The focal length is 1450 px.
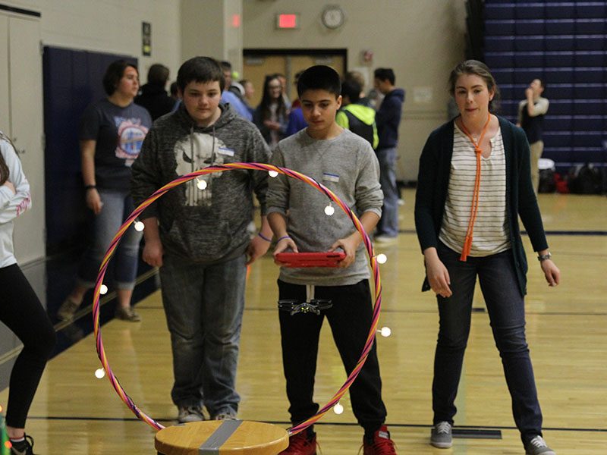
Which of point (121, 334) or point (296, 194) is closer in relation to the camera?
point (296, 194)

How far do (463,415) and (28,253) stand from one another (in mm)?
7501

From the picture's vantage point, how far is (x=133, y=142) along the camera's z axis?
10210mm

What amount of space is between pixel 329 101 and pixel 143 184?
1.12 meters

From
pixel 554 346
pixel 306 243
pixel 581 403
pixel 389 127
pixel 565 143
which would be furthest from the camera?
pixel 565 143

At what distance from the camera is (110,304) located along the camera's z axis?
1113 centimetres

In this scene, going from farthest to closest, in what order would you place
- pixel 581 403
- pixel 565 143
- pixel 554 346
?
pixel 565 143
pixel 554 346
pixel 581 403

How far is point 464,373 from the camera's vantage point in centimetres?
835

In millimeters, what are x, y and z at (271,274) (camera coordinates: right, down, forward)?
(-296, 436, 13355)

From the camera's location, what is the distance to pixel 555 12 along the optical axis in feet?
86.7

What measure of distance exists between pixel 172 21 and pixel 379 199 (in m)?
14.8

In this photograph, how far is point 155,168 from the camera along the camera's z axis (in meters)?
6.43

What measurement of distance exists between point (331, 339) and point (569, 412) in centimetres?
272

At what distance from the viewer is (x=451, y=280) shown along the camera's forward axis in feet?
20.2

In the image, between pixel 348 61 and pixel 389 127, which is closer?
pixel 389 127

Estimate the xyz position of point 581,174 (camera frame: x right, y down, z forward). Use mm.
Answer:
(4850, -933, 25328)

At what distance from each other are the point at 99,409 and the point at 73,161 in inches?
314

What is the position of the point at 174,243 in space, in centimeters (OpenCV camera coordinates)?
(-56, 7, 635)

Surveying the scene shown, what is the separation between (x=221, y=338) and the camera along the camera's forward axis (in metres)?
6.52

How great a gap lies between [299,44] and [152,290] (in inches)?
639

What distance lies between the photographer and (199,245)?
20.6ft

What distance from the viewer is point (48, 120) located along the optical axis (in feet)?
46.6

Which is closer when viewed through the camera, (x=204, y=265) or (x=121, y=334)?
(x=204, y=265)
